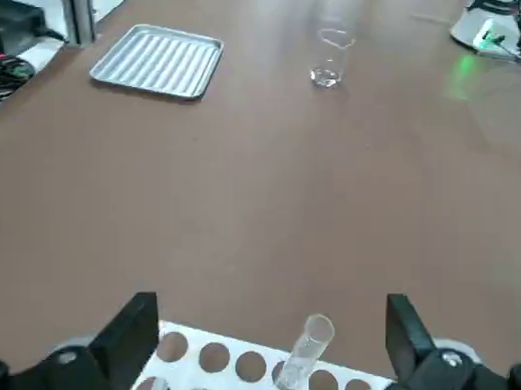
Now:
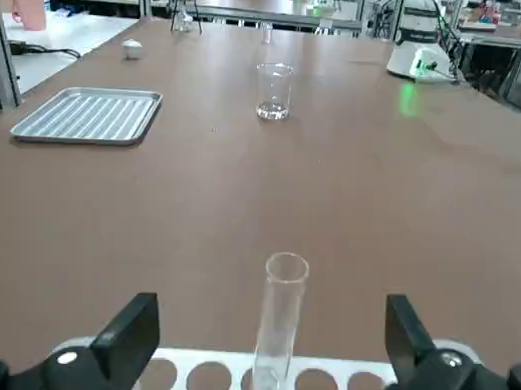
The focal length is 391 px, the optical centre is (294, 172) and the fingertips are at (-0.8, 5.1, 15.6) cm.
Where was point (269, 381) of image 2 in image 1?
[295, 375]
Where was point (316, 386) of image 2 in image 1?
[324, 383]
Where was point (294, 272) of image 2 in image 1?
[324, 335]
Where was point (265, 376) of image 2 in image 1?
[293, 371]
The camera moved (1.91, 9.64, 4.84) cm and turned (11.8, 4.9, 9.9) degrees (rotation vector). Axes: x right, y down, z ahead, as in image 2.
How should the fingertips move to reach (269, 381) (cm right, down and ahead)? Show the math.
In image 1: (295, 375)
Lens distortion: small
Corrected for the turn = (295, 375) rotated by (-11.8, -4.9, -9.9) degrees = (307, 490)
Shift in y = 490 − 381 = 109 px
Pixels from centre = 490 − 172 = 318 px
Depth = (focal length × move down − pixels from centre × move ahead) ÷ shift = (391 × 9.64 − 318 × 4.84) ÷ 109 = (3769.24 − 1539.12) ÷ 109 = 2230.12 ÷ 109 = 20.5 cm
Right of the camera = (x − centre x) × depth ÷ focal length = (269 − 294) × 20.5 ÷ 391 = -1.3 cm
Down from the camera = (y − centre y) × depth ÷ focal length = (381 − 172) × 20.5 ÷ 391 = 11.0 cm
Offset = (right, down, depth) − fingertips = (-1.3, 11.0, 20.5) − (-0.8, 5.1, 15.6) = (-0.5, 5.9, 4.9) cm
Is that point where the fingertips would close? no
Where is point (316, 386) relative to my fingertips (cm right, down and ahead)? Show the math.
In image 1: (324, 383)
Lens distortion: small
Corrected for the turn = (324, 383) rotated by (-11.8, -4.9, -9.9) degrees = (341, 492)
Shift in y = 492 − 386 = 106 px
Pixels from centre = 492 − 172 = 320 px
Depth = (focal length × move down − pixels from centre × move ahead) ÷ shift = (391 × 9.64 − 320 × 4.84) ÷ 106 = (3769.24 − 1548.8) ÷ 106 = 2220.44 ÷ 106 = 20.9 cm
Right of the camera = (x − centre x) × depth ÷ focal length = (316 − 294) × 20.9 ÷ 391 = 1.2 cm
Down from the camera = (y − centre y) × depth ÷ focal length = (386 − 172) × 20.9 ÷ 391 = 11.4 cm
Offset = (right, down, depth) − fingertips = (1.2, 11.4, 20.9) − (-0.8, 5.1, 15.6) = (2.0, 6.3, 5.3) cm
Is that point where the fingertips would close? no
